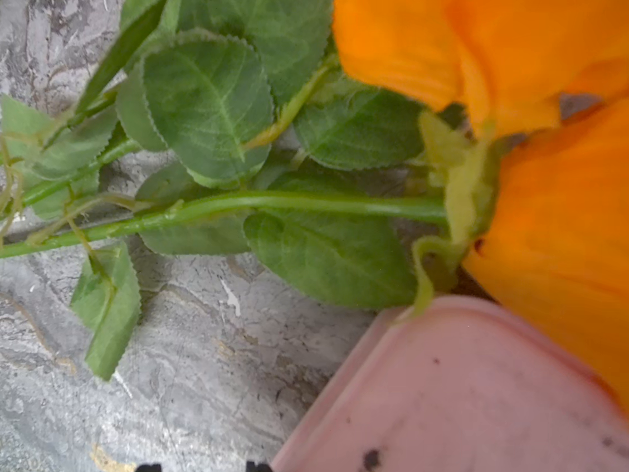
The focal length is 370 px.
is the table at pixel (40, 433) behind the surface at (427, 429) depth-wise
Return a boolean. True
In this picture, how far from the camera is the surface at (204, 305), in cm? 13.0cm
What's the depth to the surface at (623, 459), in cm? 9.4cm
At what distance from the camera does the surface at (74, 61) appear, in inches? 5.5in
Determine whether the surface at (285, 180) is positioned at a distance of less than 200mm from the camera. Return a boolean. True
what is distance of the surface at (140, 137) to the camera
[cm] 10.6cm
